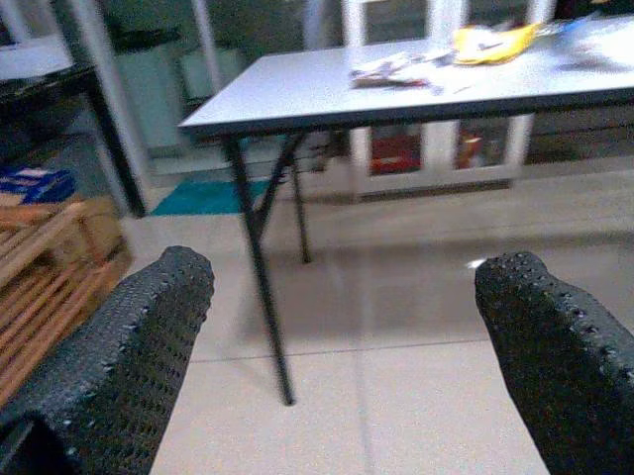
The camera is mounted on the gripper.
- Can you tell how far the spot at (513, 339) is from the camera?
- 84 millimetres, roughly.
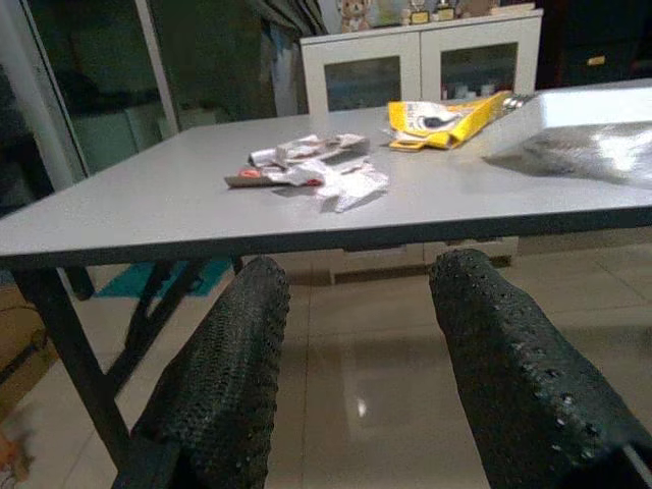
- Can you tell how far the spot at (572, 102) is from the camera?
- 387 millimetres, roughly.
